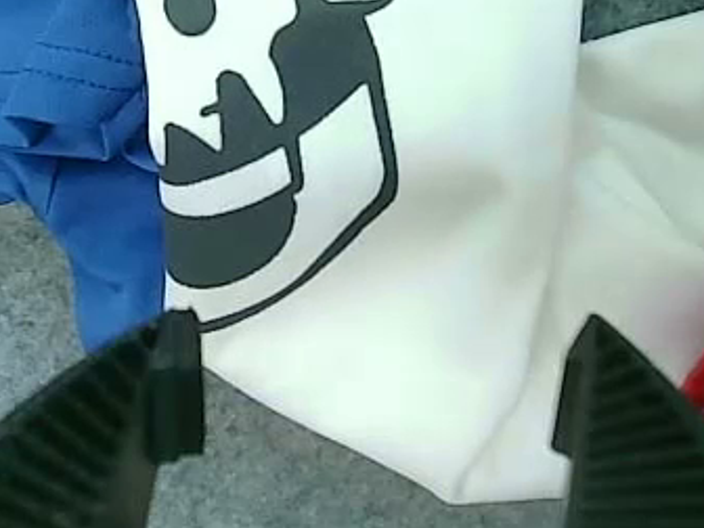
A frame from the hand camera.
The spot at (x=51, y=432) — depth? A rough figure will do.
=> Somewhere near 4 inches.
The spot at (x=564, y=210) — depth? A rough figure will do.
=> Somewhere near 9 inches.
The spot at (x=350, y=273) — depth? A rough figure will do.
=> Somewhere near 8 inches.
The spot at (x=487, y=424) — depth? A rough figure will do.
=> Somewhere near 9 inches.
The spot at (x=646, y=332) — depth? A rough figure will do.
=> Somewhere near 10 inches.
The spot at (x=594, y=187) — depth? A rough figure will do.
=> Somewhere near 9 inches.
